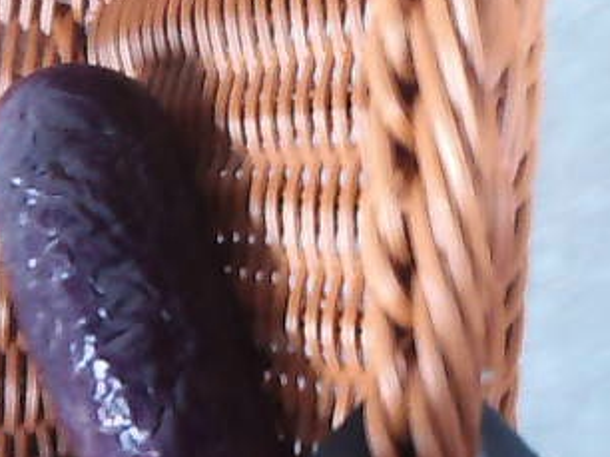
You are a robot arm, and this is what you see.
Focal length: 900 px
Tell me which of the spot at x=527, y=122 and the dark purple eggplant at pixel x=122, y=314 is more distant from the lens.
The dark purple eggplant at pixel x=122, y=314, it's more distant.

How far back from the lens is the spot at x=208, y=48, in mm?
The spot at x=208, y=48 sits about 222 mm away.

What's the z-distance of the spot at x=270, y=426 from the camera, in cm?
I'd estimate 18.8 cm.

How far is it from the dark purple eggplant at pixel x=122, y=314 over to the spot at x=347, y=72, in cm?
That's roughly 6.7 cm.

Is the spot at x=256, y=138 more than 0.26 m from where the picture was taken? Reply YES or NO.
NO

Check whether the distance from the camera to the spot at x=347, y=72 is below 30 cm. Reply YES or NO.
YES

